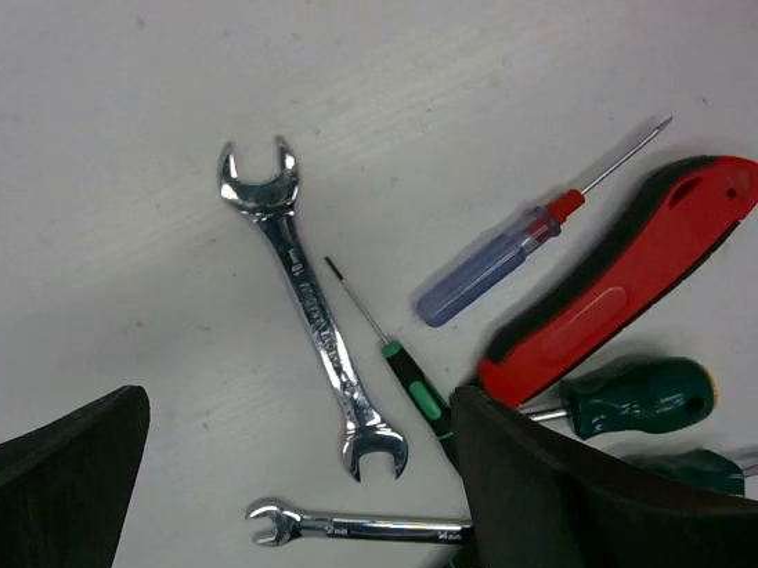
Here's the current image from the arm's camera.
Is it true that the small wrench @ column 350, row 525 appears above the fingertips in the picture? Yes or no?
No.
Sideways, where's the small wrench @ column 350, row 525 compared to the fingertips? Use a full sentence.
The left/right gap between the gripper fingers and the small wrench @ column 350, row 525 measures 2.2 cm right.
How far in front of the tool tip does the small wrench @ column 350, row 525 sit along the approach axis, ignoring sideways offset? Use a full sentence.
Depth-wise, along the approach, the small wrench @ column 350, row 525 lies in front of the fingers by 1.7 cm.
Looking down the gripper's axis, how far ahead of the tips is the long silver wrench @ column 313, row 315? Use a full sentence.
In the pointing direction, the distance still to close between the jaws and the long silver wrench @ column 313, row 315 is 7.9 cm.
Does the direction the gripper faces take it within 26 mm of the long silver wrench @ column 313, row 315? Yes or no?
no
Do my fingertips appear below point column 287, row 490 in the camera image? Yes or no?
No.
